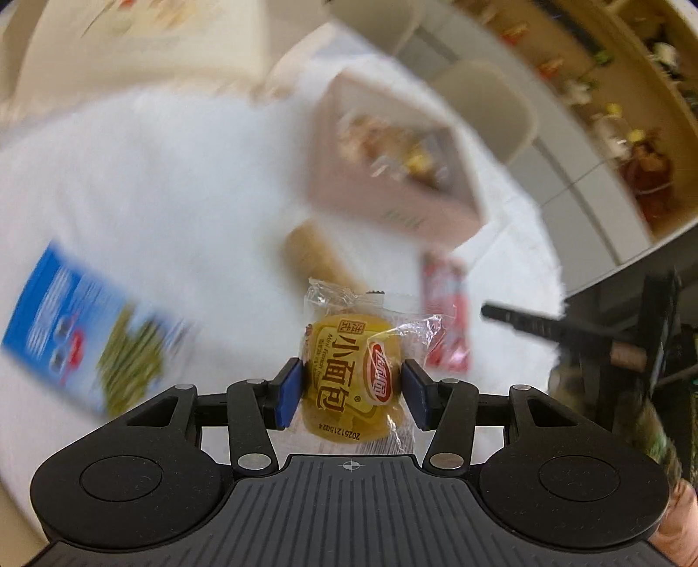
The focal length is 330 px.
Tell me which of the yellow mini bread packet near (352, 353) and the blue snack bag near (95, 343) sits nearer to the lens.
yellow mini bread packet

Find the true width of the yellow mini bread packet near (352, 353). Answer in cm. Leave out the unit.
3.7

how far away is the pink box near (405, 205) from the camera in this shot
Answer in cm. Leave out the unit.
33.6

